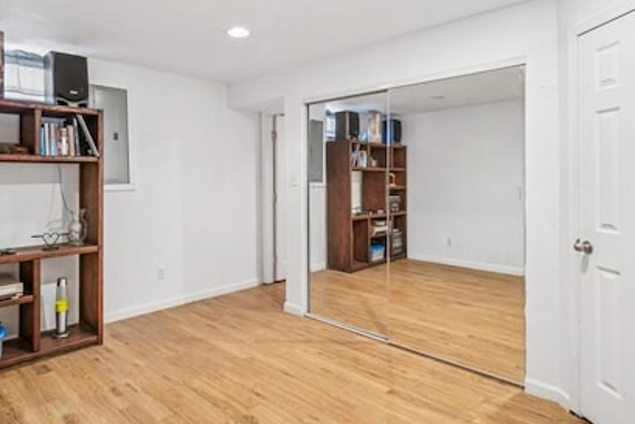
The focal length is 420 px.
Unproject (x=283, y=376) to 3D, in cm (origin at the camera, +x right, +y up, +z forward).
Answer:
(-25, -107, 292)

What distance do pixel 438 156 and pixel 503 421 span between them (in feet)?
6.38

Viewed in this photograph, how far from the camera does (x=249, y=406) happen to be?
8.32 ft

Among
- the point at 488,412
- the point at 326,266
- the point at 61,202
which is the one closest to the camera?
the point at 488,412

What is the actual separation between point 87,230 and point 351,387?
2.38 m

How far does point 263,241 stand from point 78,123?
258 centimetres

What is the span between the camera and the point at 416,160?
3.73 m

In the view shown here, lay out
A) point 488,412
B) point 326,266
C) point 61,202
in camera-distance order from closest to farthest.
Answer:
1. point 488,412
2. point 61,202
3. point 326,266

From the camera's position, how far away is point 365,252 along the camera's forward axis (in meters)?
4.06

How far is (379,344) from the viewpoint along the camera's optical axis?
3.57m

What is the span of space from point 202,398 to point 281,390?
19.1 inches

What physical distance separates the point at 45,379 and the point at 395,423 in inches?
87.4

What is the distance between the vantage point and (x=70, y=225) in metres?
3.40

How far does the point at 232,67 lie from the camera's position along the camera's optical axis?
390 centimetres

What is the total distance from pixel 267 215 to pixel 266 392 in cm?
267

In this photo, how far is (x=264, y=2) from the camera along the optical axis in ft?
7.97

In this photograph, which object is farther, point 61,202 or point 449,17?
point 61,202

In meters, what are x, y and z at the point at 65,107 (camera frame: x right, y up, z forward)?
(-1.93, 0.79, 2.94)

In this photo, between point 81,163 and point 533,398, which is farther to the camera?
point 81,163

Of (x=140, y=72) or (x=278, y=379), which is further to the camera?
(x=140, y=72)

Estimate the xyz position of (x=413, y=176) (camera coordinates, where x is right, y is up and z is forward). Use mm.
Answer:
(802, 327, 3738)

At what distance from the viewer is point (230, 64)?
3785 mm

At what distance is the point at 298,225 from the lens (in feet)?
13.4
